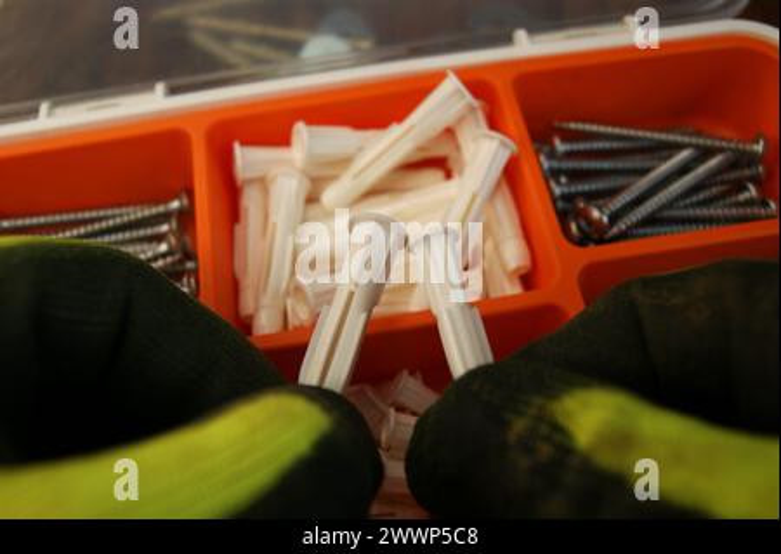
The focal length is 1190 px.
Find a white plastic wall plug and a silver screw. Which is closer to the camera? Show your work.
White plastic wall plug: pixel (351, 308), depth ~ 17.0 cm
Silver screw: pixel (627, 179), depth ~ 21.9 cm
Depths: 17.0 < 21.9
Closer: white plastic wall plug
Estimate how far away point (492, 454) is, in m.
0.144
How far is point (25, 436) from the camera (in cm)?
14.6
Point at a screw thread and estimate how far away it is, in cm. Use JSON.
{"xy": [667, 138], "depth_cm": 22.0}
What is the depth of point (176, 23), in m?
0.216
